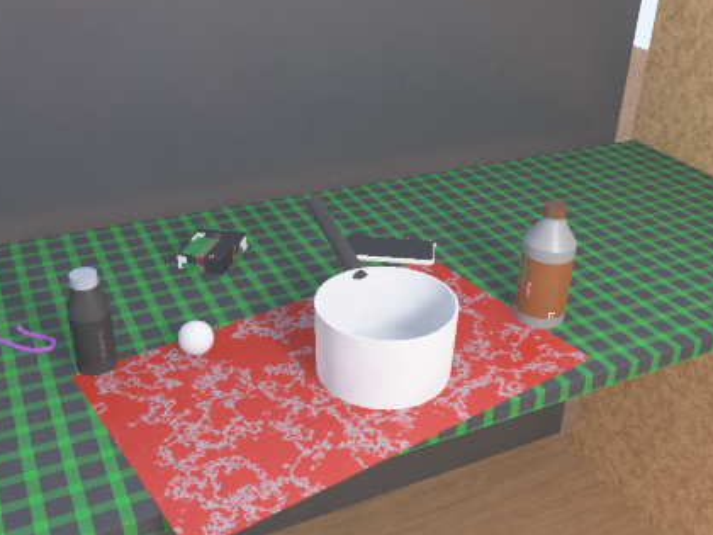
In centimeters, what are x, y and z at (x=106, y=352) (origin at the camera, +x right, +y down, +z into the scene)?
(-29.5, 10.0, 95.9)

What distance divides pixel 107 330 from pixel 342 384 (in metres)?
0.282

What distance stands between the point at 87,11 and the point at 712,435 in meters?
1.471

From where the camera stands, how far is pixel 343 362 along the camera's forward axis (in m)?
0.907

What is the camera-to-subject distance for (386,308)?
104.6 cm

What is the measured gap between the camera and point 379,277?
1.025 m

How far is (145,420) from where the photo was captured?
2.944ft

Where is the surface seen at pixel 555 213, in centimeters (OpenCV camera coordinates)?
(25.3, -6.9, 101.6)

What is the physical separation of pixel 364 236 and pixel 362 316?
0.862 ft

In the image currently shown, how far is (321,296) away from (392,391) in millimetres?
149

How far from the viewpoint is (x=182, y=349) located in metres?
0.993

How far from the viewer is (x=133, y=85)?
1.305 metres

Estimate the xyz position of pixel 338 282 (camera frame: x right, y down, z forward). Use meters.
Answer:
(-0.022, 0.019, 1.002)

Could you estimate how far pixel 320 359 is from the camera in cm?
94.9

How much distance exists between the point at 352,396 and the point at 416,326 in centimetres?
16.2

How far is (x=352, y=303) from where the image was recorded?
1031 mm

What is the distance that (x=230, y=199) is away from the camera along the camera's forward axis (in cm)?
147.2
